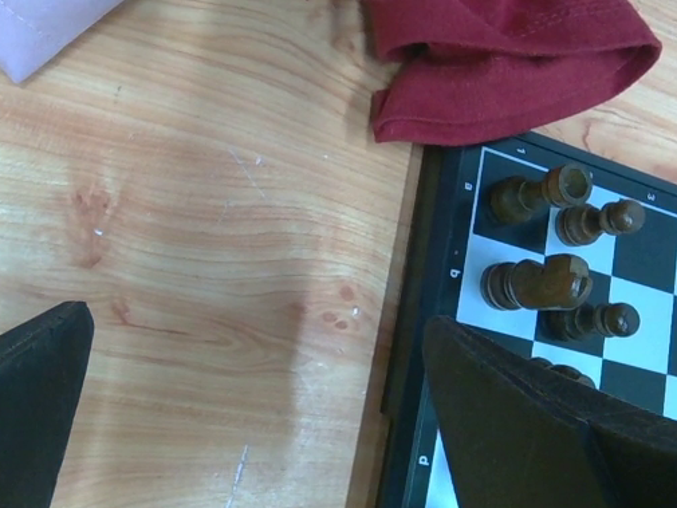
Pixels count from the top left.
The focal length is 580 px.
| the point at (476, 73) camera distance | 19.2 cm |
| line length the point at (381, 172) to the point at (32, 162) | 12.1 cm |
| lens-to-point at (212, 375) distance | 18.6 cm |
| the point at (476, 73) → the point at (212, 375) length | 13.0 cm |
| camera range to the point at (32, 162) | 16.9 cm |
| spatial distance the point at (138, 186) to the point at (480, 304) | 12.3 cm |
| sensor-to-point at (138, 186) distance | 18.1 cm |
